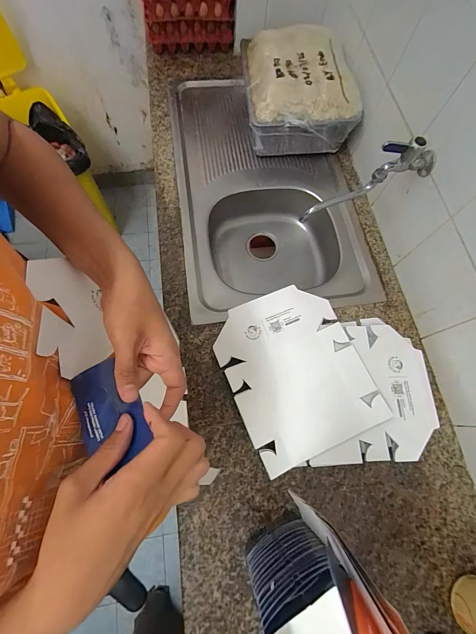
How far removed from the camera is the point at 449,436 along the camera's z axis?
0.606 m

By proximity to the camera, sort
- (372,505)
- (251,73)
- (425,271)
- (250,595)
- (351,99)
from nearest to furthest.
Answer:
(250,595) < (372,505) < (425,271) < (351,99) < (251,73)

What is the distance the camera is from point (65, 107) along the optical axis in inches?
54.69

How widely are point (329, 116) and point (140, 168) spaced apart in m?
1.332

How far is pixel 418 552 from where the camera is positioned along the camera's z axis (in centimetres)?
53.4

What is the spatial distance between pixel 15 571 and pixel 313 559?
0.346 meters

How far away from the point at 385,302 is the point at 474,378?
0.238m

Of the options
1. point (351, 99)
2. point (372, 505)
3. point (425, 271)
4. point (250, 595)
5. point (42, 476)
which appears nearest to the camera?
point (42, 476)

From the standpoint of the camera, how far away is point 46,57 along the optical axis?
1.234 meters

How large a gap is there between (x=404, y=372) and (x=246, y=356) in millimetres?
356

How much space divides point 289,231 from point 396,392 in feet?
1.856

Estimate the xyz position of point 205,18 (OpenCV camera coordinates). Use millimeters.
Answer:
(-103, -964, 894)

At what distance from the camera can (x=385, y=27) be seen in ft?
2.507

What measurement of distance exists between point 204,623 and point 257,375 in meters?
0.438

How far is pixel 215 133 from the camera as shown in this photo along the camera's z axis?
0.903m

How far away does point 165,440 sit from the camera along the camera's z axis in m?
0.222

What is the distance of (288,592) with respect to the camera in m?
0.346

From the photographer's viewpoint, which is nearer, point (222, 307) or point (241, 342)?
point (241, 342)

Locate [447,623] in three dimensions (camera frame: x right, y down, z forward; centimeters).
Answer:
(37.8, 55.5, 50.0)

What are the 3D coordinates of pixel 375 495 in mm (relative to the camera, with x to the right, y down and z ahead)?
(279, 363, 563)

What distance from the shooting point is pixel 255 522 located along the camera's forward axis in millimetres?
539

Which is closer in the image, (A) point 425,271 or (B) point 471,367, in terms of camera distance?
(B) point 471,367

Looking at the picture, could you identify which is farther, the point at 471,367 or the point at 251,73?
the point at 251,73
